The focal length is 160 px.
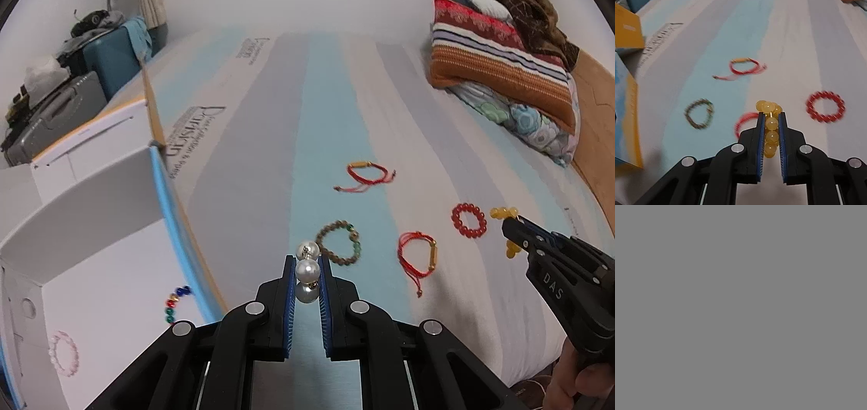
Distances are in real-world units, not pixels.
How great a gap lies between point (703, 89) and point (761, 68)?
0.445 ft

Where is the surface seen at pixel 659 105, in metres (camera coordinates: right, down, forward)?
(-0.184, 0.012, 0.324)

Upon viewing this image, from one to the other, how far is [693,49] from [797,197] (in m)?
0.42

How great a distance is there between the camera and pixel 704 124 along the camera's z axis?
0.939 feet

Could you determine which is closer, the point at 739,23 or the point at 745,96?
the point at 745,96

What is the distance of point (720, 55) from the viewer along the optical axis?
0.39 meters

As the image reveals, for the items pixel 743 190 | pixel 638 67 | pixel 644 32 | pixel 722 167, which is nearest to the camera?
pixel 722 167

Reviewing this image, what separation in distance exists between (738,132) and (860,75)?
1.013ft

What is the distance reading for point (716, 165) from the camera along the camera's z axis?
7.0 cm

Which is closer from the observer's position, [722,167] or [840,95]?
[722,167]

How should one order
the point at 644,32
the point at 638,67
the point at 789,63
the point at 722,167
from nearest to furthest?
the point at 722,167, the point at 789,63, the point at 638,67, the point at 644,32

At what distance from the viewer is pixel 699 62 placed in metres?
0.38

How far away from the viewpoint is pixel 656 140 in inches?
11.05

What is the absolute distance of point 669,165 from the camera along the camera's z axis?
0.829 feet

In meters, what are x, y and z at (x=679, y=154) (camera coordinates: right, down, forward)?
(-0.113, 0.094, 0.263)

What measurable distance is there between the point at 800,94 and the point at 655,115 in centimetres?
30.7

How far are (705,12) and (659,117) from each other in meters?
0.47

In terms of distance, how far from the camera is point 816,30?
0.42 metres

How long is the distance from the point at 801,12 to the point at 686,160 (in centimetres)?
61.3

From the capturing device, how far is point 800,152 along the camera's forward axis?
0.07 meters

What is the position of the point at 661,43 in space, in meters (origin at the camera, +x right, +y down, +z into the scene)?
(-0.278, -0.183, 0.470)

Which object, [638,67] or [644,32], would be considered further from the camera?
[644,32]

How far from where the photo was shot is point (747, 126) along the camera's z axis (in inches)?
10.75
